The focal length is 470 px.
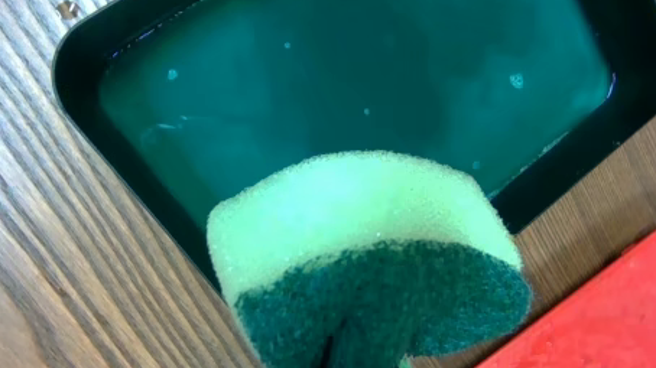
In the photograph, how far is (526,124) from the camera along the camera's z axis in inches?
10.79

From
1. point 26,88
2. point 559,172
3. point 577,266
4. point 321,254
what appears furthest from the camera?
point 577,266

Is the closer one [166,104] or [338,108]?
[166,104]

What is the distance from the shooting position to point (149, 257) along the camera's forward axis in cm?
22.8

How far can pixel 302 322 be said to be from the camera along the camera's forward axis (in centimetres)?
6.4

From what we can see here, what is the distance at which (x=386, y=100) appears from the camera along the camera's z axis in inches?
9.87

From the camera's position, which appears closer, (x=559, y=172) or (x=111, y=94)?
(x=111, y=94)

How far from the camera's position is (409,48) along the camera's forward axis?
25.1 centimetres

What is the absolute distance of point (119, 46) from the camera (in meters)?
0.212

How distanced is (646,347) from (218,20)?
13.85 inches

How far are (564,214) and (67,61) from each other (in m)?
0.280

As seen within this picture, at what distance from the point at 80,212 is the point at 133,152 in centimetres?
3.7

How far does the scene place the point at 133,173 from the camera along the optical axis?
209mm

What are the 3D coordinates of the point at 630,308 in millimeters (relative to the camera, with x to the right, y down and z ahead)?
(210, 86, 310)

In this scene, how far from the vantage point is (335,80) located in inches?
9.55

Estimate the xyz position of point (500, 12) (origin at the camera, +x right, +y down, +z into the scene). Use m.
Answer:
(0.098, -0.097, 0.264)

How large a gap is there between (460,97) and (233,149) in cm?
12.8

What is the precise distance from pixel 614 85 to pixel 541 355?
0.177 meters

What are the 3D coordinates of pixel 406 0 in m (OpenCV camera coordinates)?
(0.042, -0.096, 0.249)

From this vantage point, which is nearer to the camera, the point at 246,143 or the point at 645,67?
the point at 246,143

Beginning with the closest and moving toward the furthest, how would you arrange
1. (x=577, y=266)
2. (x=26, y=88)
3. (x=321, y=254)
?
(x=321, y=254) < (x=26, y=88) < (x=577, y=266)

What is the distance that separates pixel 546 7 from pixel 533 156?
8.6 cm

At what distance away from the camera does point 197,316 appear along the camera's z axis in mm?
236
